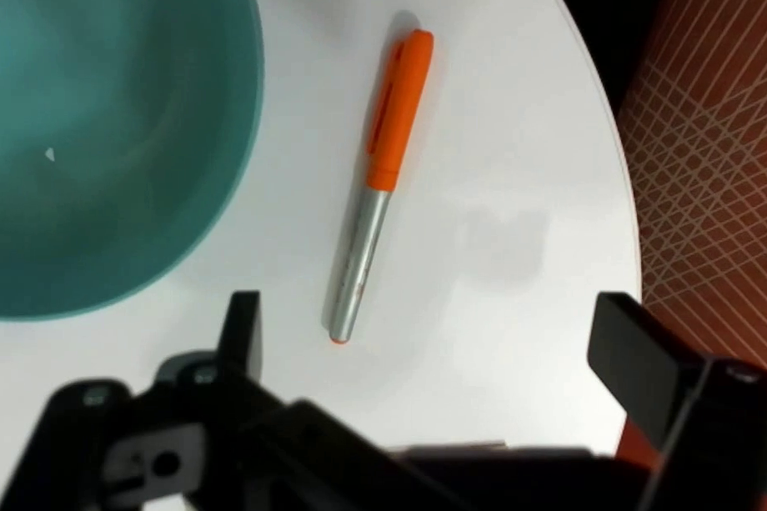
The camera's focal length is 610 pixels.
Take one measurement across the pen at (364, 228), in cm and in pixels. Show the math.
Real size ≈ 14.2 cm
Opposite edges: (334, 341), (417, 29)
Apparent size = √((417 - 334)² + (341 - 29)²) = 323 px
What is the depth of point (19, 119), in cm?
24.6
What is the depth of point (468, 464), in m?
0.094
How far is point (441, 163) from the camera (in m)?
0.264
